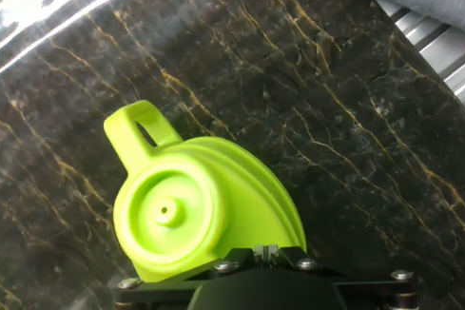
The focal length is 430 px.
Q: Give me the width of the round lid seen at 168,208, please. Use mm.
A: Probably around 77mm.
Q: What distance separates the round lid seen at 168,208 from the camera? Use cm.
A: Somewhere near 29.8cm.
